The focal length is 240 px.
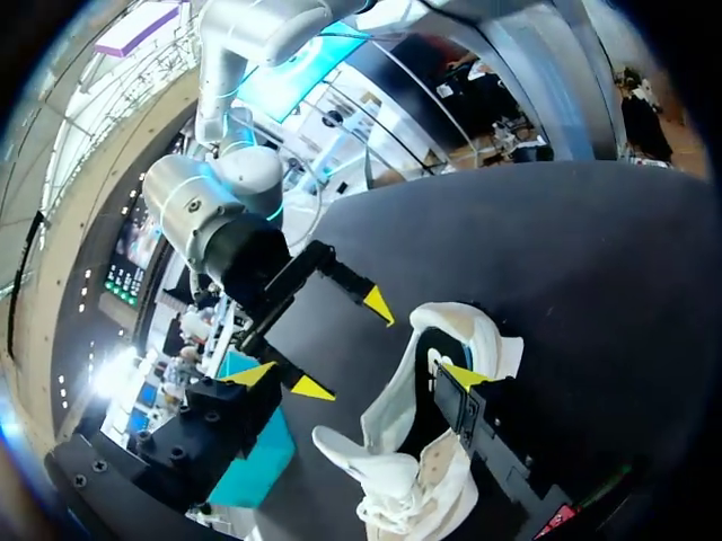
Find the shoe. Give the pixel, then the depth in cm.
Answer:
(390, 411), 19.1 cm

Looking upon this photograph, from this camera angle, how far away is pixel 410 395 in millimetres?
203

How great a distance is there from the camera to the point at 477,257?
29.9 centimetres

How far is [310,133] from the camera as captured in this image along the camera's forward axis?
3771 millimetres

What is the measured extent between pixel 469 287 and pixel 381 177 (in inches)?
44.42

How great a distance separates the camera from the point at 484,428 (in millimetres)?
56

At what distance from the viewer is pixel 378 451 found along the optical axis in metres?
0.173

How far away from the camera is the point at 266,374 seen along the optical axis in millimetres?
92

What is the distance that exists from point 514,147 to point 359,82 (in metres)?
1.254

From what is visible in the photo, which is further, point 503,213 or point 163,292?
point 163,292

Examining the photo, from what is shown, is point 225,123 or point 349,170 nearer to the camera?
point 225,123

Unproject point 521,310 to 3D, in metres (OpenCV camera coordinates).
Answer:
(0.178, 0.038, 0.216)

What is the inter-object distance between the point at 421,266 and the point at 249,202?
0.284m

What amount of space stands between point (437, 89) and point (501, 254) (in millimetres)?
1894

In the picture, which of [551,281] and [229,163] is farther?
[229,163]

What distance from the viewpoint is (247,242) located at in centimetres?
15.3

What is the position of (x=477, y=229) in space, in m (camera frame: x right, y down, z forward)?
(0.178, -0.070, 0.321)

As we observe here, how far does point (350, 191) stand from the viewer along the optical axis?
338.5cm
